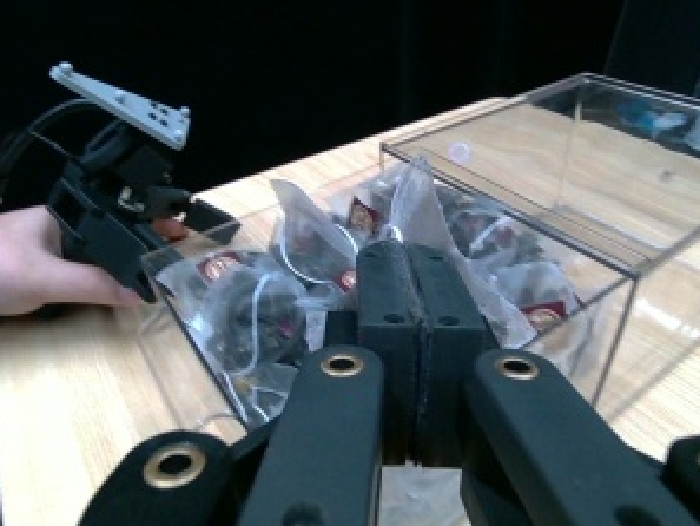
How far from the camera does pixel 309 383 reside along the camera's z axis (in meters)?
0.07

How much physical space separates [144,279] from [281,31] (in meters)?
1.01

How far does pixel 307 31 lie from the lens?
3.892 ft

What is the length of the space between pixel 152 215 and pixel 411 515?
0.27 metres

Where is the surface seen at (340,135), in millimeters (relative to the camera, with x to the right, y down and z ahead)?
(-25, -343, 1385)

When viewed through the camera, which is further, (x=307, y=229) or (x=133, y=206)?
(x=133, y=206)

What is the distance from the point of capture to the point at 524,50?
142.6cm

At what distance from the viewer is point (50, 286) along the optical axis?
303 millimetres

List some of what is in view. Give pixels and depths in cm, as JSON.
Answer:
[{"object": "sachets", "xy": [248, 305], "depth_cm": 21.3}]

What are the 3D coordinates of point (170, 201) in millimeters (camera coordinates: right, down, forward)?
(-128, -44, 368)

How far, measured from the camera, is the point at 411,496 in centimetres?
18.6

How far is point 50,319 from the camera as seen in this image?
13.91 inches

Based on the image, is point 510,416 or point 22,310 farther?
point 22,310

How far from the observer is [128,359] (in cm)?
32.0

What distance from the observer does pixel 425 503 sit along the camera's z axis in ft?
0.64

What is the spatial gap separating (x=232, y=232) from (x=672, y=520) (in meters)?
0.23

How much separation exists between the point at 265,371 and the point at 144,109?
17.8 centimetres

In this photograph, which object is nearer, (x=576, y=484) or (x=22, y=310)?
(x=576, y=484)
